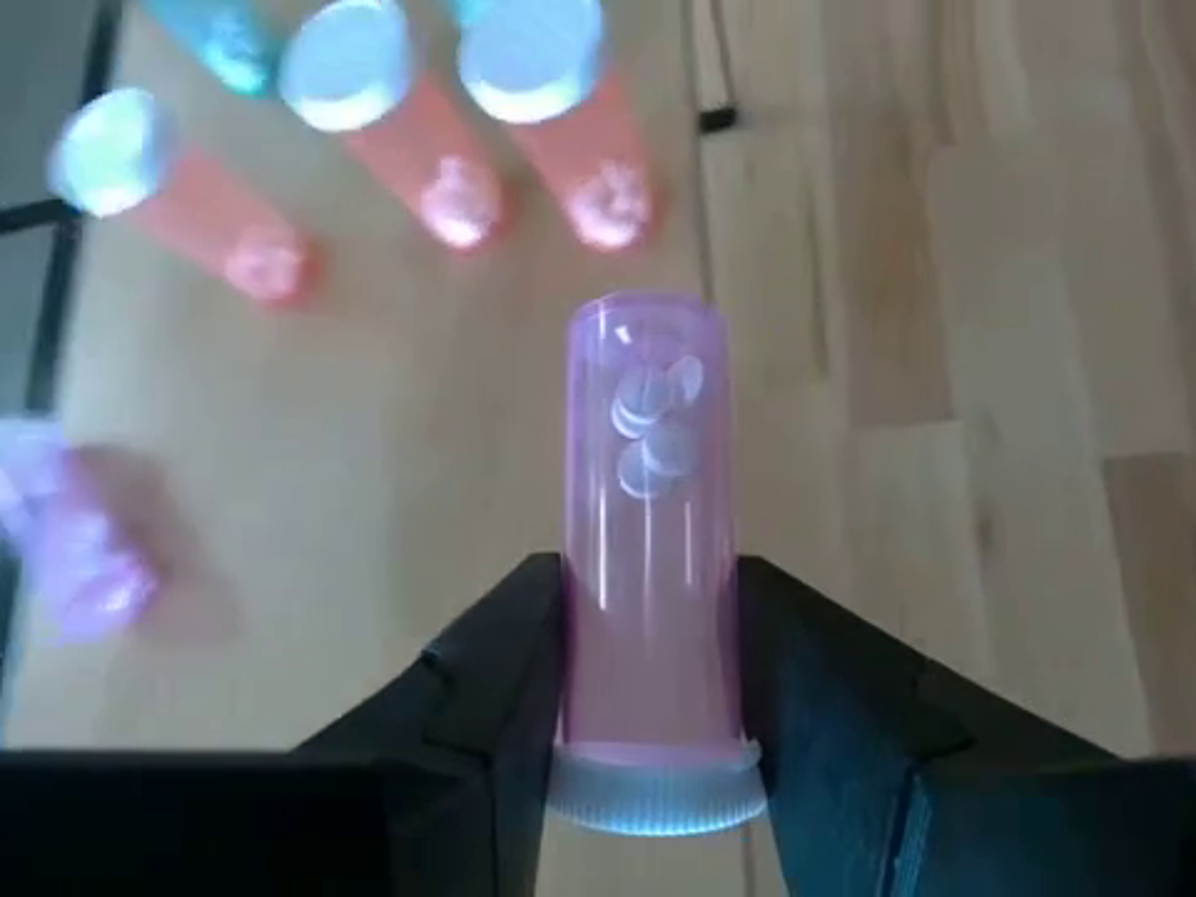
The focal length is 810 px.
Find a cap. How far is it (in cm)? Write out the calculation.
Pixel: (113, 153)
Endpoints: (56, 191), (168, 116)
Apparent span = sqrt((168 - 56)**2 + (191 - 116)**2) = 135 px
Physical span ~ 2.9 cm
Depth = focal length * physical span / apparent span = 810 * 2.9 / 135 = 17.4 cm
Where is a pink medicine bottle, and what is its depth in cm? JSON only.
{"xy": [357, 88], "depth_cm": 15.6}
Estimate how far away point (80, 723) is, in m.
0.208
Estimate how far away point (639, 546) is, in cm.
9.9
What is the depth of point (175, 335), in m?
0.234
